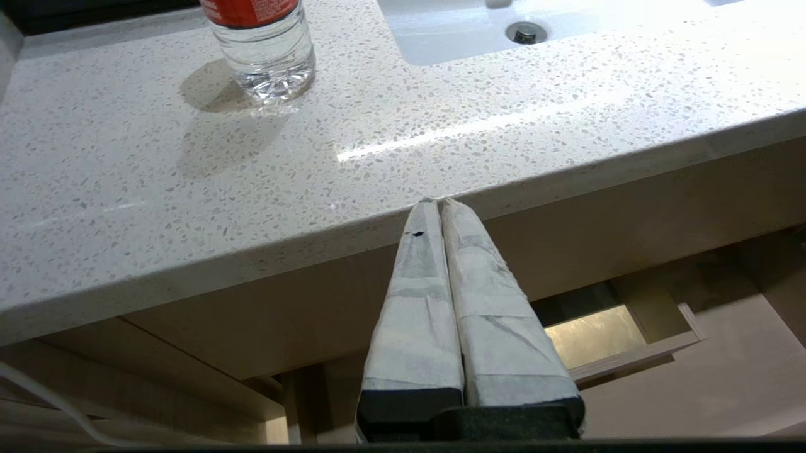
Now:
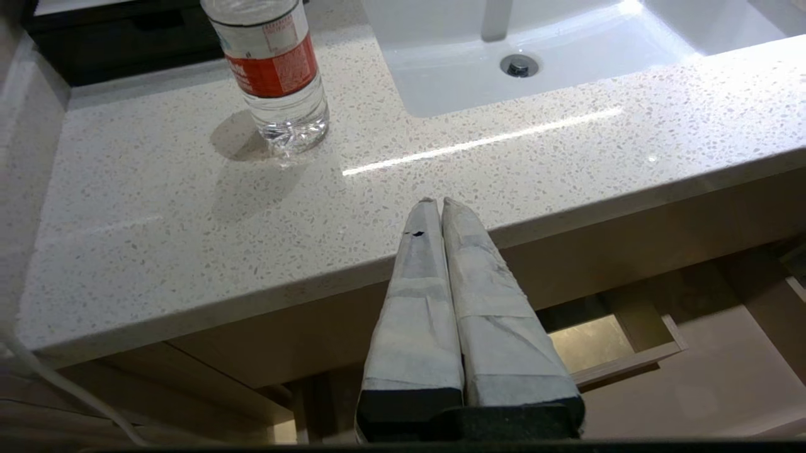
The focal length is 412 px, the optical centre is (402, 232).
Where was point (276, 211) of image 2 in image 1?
[252, 165]
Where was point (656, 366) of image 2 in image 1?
[670, 358]
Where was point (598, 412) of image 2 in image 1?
[610, 407]
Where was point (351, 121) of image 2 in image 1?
[340, 70]
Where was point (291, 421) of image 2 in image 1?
[283, 417]
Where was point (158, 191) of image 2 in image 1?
[117, 145]
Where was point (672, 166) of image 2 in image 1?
[712, 115]
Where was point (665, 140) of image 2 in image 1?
[702, 88]
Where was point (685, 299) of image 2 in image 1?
[702, 287]
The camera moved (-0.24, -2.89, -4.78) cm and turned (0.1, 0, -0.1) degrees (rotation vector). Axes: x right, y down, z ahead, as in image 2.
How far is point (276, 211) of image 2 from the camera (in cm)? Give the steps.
Same point in image 1: (252, 165)
Lens distortion: small
With the camera's turn undone = (252, 165) rotated by (-0.1, 0, 0.1) degrees = (252, 165)
Disparity in y = 165 − 211 = -46 px
Pixels from centre = 165 − 232 = -67 px
Depth = (focal length × move down − pixels from centre × move ahead) / disparity = (412 × (-2.89) − (-67) × (-4.78)) / (-46) = (-1190.68 − 320.26) / (-46) = -1510.94 / (-46) = 32.8 cm
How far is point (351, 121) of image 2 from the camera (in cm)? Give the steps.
Same point in image 1: (340, 70)
Lens distortion: small
With the camera's turn undone = (340, 70) rotated by (-0.1, 0, 0.1) degrees = (340, 71)
Disparity in y = 71 − 121 = -50 px
Pixels from centre = 71 − 232 = -161 px
Depth = (focal length × move down − pixels from centre × move ahead) / disparity = (412 × (-2.89) − (-161) × (-4.78)) / (-50) = (-1190.68 − 769.58) / (-50) = -1960.26 / (-50) = 39.2 cm
